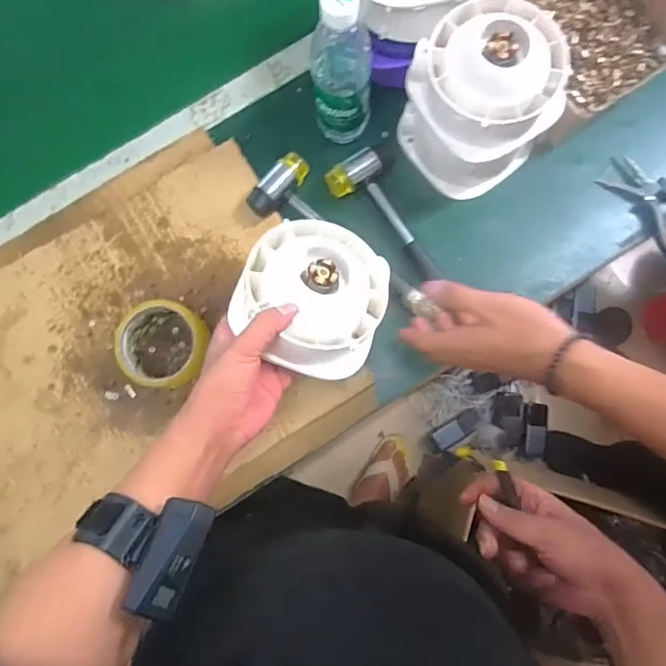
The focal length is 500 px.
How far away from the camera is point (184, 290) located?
58.0cm

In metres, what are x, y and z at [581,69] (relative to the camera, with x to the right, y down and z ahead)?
(0.290, -0.307, 0.581)

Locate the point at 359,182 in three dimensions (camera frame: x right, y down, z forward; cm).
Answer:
(3.1, -17.3, 57.6)

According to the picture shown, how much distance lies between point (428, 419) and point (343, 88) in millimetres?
927

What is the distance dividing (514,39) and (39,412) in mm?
615

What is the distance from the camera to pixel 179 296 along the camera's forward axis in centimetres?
58.0

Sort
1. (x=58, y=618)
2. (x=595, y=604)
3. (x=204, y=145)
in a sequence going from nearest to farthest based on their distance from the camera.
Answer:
(x=58, y=618)
(x=595, y=604)
(x=204, y=145)

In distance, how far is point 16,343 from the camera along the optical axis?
57.4 cm

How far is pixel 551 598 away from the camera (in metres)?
0.404

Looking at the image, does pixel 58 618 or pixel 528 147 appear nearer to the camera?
pixel 58 618

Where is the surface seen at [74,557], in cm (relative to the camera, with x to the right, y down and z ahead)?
(-16.0, 13.9, 31.3)

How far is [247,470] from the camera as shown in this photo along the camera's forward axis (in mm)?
540

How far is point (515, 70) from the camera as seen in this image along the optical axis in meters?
0.459

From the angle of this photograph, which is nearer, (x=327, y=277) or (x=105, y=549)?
(x=105, y=549)

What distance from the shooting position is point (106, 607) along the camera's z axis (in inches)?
12.30

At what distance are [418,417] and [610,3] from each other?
0.930 metres

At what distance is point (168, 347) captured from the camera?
22.83 inches

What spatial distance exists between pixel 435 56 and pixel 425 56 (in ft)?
0.057

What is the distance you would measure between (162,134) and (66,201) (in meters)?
0.140

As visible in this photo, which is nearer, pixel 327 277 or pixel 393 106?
pixel 327 277

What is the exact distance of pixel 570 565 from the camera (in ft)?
1.306

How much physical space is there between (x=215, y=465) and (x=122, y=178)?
386mm

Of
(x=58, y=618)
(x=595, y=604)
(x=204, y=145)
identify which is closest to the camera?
(x=58, y=618)
